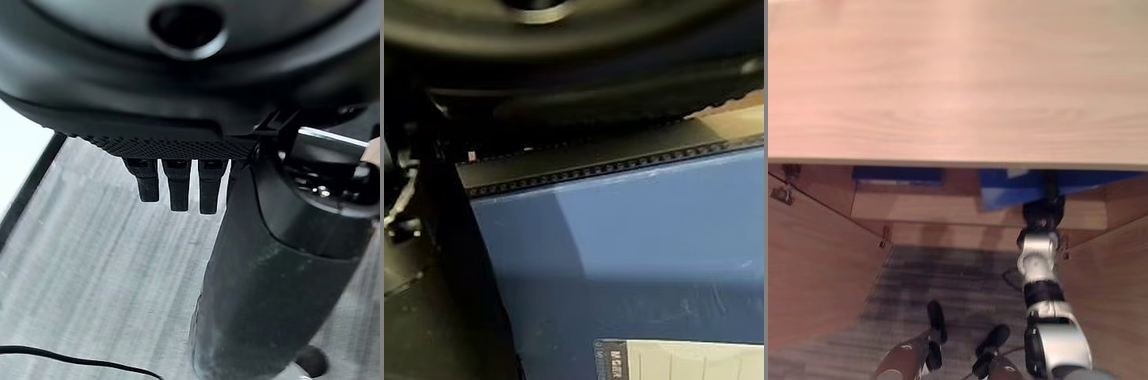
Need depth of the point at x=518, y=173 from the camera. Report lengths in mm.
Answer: 77 mm
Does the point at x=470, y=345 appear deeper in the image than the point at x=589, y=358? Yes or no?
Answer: no
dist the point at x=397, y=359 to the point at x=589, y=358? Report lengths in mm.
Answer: 50 mm
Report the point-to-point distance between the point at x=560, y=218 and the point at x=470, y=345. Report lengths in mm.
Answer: 29 mm
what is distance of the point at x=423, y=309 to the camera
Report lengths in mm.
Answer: 55 mm
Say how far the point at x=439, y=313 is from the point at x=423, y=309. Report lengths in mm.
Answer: 3 mm
